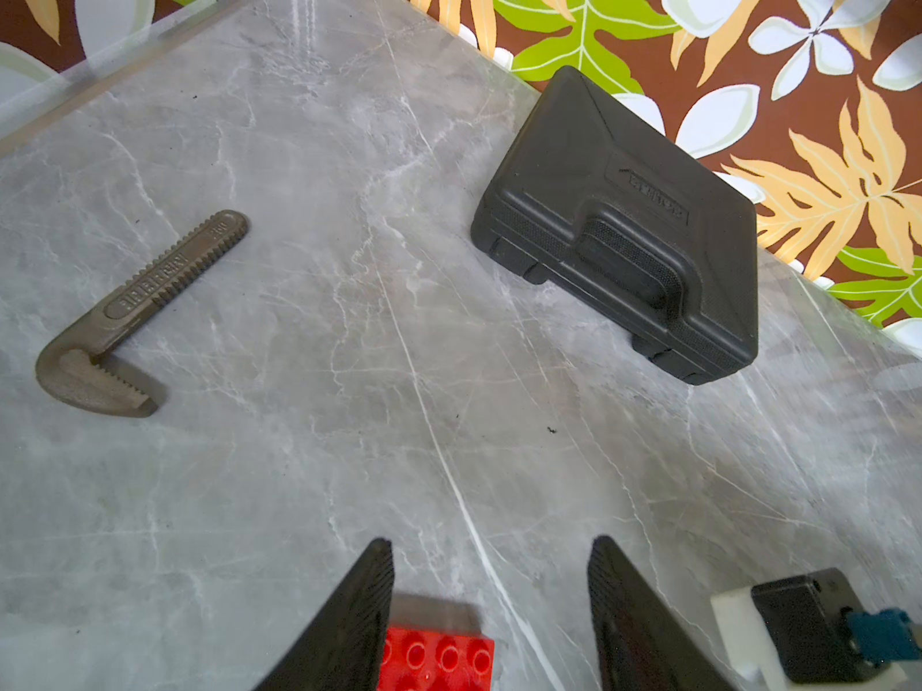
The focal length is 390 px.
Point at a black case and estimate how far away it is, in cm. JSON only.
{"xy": [603, 214], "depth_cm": 28.5}
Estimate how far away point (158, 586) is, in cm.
16.9
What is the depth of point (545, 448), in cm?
26.5
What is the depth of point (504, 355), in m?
0.281
